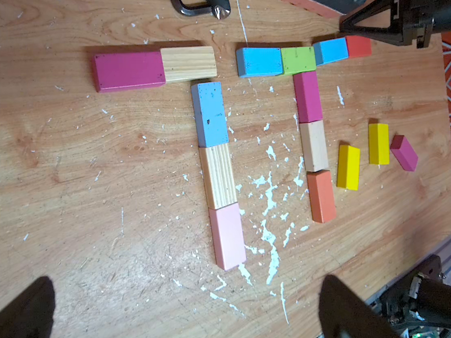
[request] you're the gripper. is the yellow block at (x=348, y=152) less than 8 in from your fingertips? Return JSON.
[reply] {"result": false}
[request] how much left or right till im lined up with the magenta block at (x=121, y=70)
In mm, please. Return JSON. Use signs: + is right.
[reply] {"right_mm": -55}
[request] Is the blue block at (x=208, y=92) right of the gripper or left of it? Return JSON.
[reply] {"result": "right"}
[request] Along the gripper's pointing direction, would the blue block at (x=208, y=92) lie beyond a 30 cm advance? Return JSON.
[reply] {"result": false}
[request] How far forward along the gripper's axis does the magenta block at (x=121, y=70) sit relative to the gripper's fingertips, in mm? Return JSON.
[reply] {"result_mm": 169}
